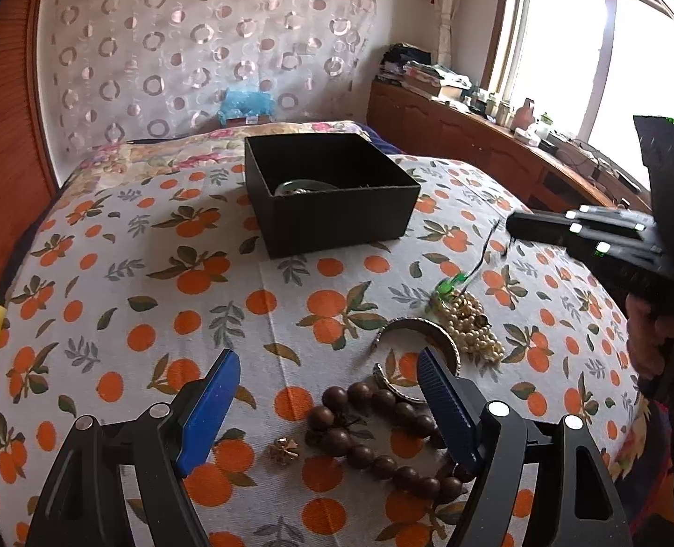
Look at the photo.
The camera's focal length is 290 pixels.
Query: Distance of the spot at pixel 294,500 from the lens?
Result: ~0.107 metres
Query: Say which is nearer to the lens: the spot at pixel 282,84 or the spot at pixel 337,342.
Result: the spot at pixel 337,342
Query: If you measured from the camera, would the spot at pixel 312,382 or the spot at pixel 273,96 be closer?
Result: the spot at pixel 312,382
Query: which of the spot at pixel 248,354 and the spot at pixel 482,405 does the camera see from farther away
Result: the spot at pixel 248,354
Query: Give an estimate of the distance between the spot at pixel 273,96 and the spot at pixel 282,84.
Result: ~0.112 metres
